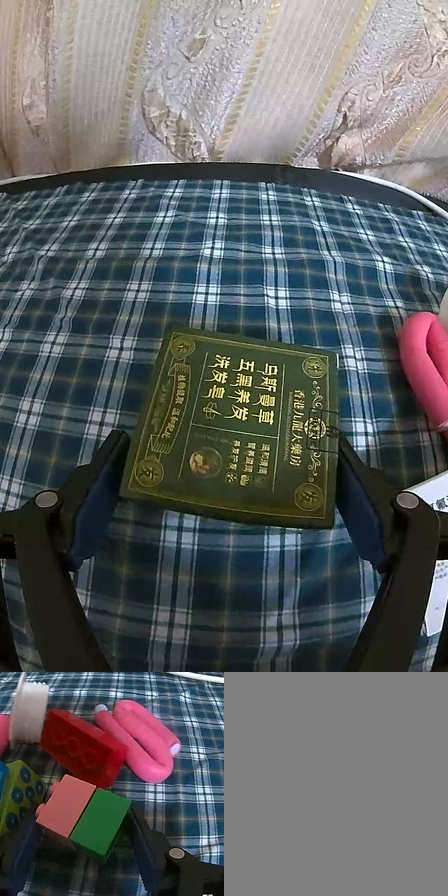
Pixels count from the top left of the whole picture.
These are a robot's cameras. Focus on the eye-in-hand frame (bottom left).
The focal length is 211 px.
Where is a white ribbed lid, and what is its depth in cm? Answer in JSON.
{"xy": [28, 713], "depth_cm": 14.4}
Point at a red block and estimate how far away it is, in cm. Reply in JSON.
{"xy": [81, 750], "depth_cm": 13.9}
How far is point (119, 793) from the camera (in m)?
0.143
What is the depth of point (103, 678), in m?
0.239
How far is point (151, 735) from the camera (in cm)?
15.0
